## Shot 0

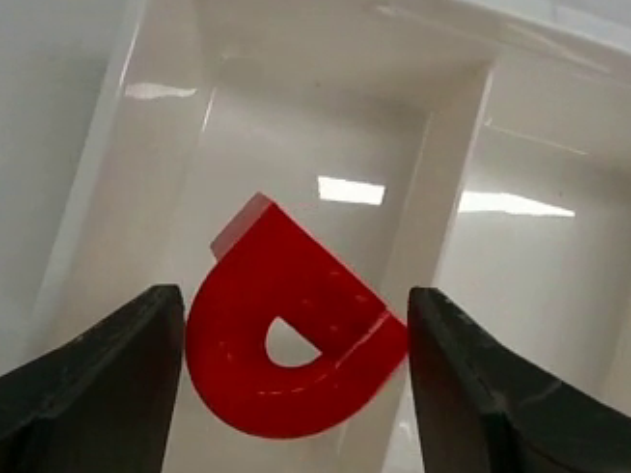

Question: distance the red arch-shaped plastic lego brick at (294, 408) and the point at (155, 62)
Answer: Around 89 mm

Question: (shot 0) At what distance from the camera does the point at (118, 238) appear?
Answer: Around 192 mm

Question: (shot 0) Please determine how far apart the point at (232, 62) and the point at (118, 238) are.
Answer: Around 80 mm

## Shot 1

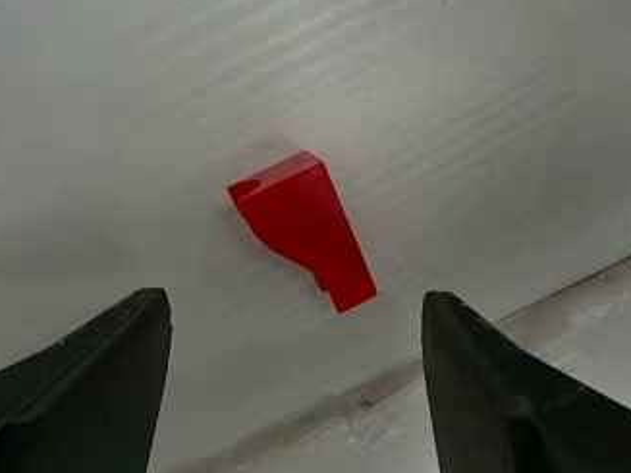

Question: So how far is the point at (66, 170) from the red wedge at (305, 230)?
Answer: Around 50 mm

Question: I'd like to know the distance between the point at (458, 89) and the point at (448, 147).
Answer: Around 13 mm

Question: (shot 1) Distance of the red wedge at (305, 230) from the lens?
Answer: Around 153 mm

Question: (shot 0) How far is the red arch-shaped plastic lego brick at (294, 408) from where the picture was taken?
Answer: Around 168 mm

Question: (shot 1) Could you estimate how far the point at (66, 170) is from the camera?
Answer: Around 153 mm

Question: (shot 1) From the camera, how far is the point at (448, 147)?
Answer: Around 171 mm

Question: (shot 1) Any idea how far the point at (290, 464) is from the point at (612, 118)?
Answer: Around 113 mm

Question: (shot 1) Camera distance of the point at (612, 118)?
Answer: Around 179 mm

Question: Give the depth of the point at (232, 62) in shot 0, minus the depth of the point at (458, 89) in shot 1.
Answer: 76 mm

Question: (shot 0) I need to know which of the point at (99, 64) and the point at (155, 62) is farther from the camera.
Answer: The point at (99, 64)

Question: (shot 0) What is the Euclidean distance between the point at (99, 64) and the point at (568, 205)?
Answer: Around 170 mm

